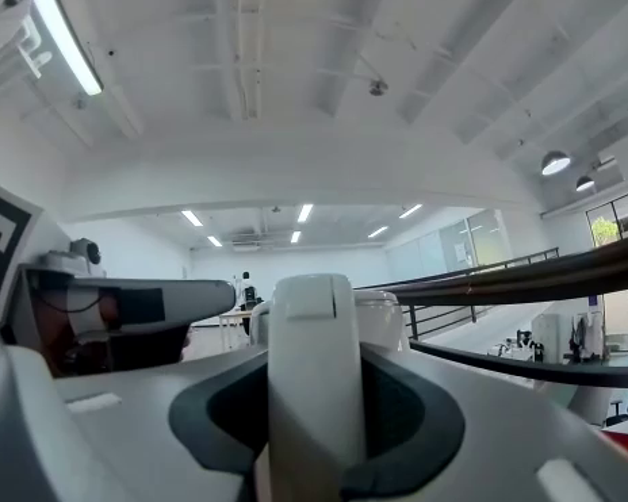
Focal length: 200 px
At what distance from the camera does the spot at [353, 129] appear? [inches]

Maybe 105.0 in.

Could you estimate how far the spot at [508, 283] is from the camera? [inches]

Somewhere near 12.9 in.

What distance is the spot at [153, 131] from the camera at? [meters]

Around 2.082 m.

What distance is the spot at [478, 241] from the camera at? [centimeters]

About 417.2 cm.

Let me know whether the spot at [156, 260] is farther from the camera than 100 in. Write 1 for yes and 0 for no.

1

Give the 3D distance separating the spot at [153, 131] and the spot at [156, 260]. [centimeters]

I'd say 376.9 cm.

